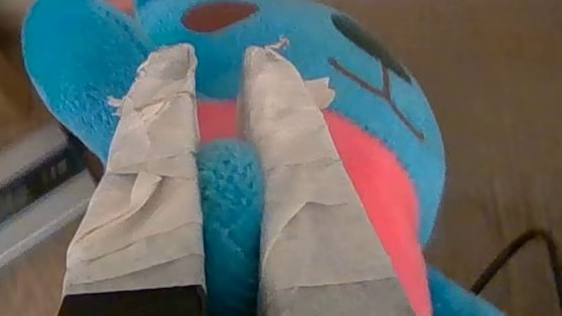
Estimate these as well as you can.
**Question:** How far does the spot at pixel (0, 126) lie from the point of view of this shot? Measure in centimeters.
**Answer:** 70.8 centimeters.

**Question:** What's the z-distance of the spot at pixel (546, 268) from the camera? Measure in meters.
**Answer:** 0.753 meters.

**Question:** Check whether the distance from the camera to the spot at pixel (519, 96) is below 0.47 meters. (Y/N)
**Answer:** N.

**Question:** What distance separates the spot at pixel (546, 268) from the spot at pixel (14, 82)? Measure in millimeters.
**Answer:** 587 millimeters.

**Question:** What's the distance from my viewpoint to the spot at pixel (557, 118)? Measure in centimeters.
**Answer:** 78.8 centimeters.

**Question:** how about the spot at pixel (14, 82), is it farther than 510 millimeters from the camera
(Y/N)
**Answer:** Y.

